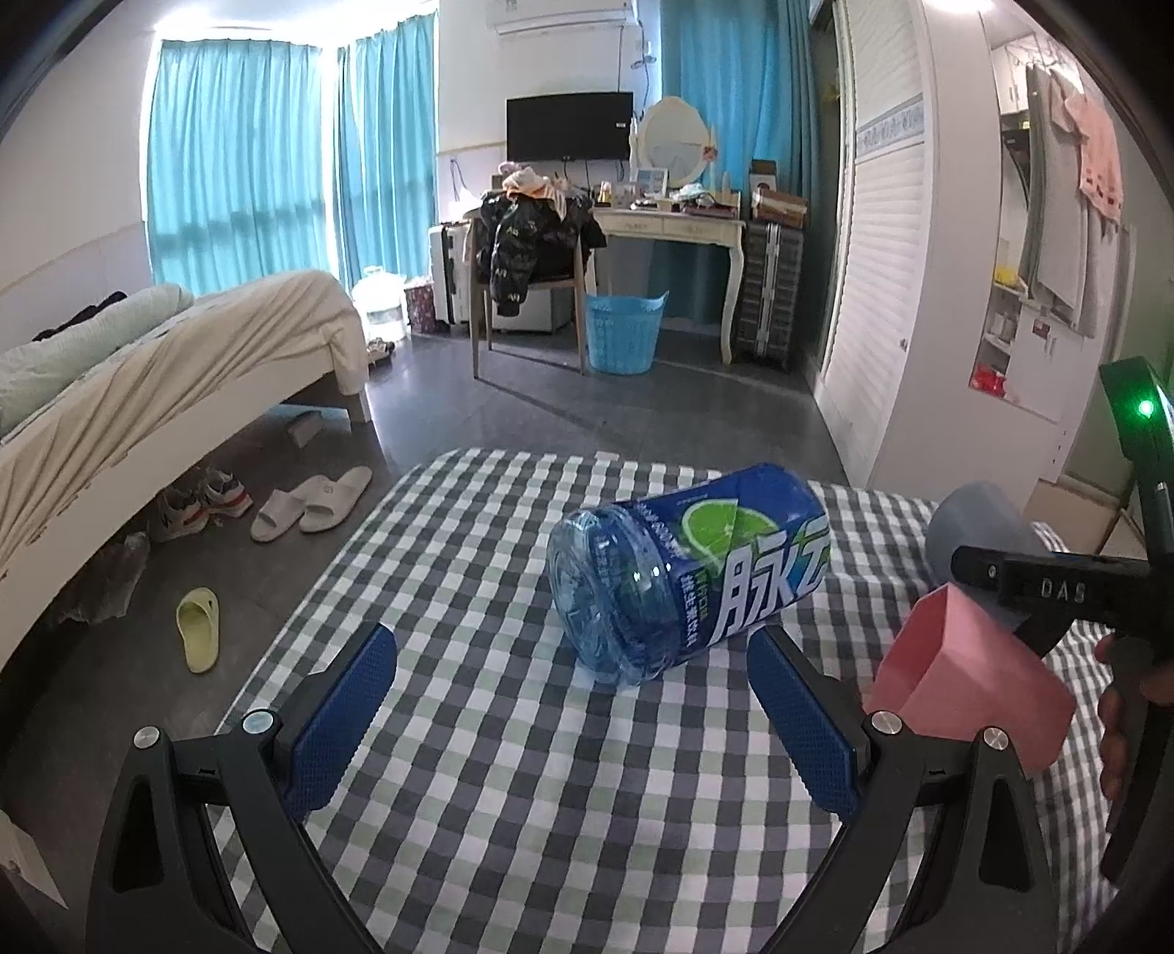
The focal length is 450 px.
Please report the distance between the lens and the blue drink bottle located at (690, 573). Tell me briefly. About 14.5cm from the camera.
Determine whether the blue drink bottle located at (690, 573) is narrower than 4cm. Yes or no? No.
